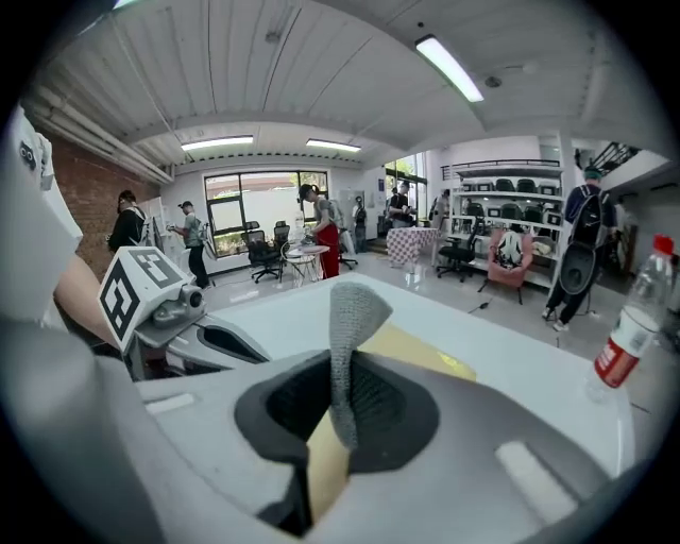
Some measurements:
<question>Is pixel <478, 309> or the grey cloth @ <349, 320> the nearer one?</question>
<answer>grey cloth @ <349, 320></answer>
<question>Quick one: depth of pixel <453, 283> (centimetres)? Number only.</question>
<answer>227</answer>
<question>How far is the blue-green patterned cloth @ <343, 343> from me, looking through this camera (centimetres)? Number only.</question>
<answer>Not in the image.</answer>
